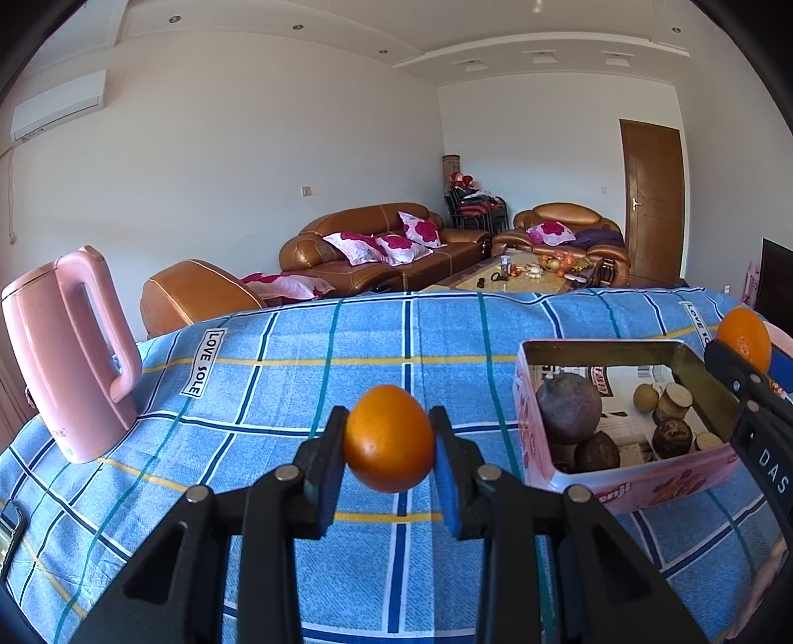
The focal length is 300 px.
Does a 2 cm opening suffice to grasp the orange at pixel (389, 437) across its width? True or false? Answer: False.
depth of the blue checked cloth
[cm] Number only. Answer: 12
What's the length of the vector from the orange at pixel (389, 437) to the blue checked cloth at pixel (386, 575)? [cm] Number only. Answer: 10
